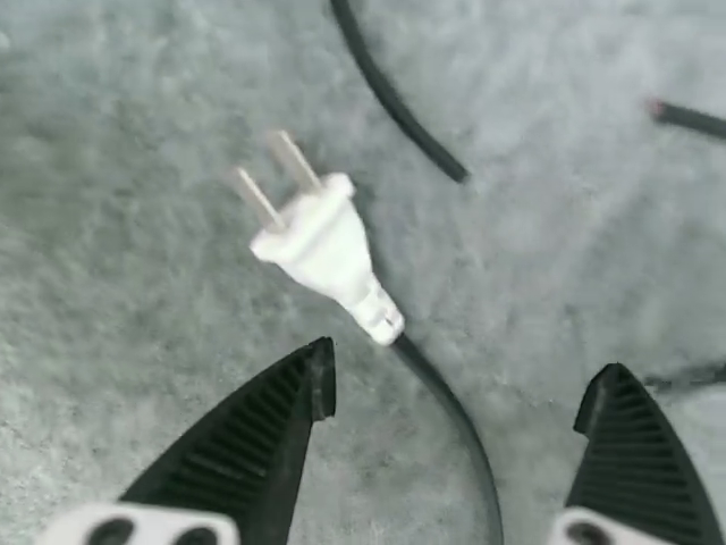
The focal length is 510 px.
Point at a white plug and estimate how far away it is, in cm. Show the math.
Location: (315, 241)
Opposite edges: (297, 282), (352, 205)
Size in the image = √((352 − 297)² + (282 − 205)²) = 95 px
Actual size ≈ 2.2 cm
Distance = focal length × actual size ÷ size in the image = 510 × 2.2 ÷ 95 = 11.8 cm
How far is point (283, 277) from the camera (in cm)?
12.7
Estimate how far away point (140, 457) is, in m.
0.158
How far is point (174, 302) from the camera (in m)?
0.130
